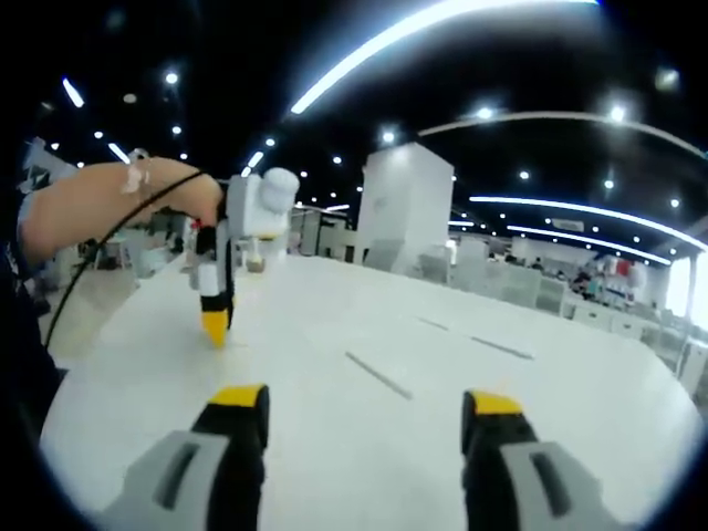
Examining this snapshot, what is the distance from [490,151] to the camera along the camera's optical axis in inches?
105.04

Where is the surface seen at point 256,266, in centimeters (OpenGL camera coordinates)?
(-36.6, 5.4, -75.0)

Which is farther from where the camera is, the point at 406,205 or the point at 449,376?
the point at 406,205

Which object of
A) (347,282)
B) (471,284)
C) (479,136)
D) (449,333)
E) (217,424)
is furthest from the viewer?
(479,136)

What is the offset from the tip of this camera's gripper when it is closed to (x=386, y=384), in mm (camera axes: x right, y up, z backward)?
(13, -46, -87)

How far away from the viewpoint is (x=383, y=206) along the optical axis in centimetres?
318.4

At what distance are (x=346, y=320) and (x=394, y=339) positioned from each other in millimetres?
98

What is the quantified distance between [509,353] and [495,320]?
0.212m

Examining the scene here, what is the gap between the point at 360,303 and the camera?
52.3cm

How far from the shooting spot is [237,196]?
194 millimetres

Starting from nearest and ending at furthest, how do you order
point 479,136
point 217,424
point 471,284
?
point 217,424
point 471,284
point 479,136

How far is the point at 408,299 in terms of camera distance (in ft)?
2.104

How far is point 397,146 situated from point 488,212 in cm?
304.7

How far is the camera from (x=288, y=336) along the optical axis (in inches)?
11.70

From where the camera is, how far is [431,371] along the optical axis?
0.247m

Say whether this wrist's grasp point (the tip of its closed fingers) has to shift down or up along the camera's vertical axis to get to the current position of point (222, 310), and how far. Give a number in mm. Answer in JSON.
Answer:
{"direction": "up", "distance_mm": 25}

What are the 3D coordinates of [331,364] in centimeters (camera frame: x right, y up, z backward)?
(-3.3, -9.1, -24.3)

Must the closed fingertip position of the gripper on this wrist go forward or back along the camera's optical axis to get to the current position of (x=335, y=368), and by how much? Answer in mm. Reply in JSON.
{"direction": "forward", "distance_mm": 107}

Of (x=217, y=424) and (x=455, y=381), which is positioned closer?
(x=217, y=424)

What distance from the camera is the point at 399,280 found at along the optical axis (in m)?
1.014

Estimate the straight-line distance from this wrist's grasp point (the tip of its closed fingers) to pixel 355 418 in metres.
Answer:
0.062

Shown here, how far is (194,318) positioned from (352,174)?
4756 millimetres

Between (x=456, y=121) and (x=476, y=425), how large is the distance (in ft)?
9.920

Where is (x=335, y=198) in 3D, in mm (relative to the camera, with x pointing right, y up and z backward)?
(-616, 1970, -5258)

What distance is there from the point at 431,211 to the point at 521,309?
8.845 feet

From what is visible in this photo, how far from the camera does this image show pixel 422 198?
2.940m
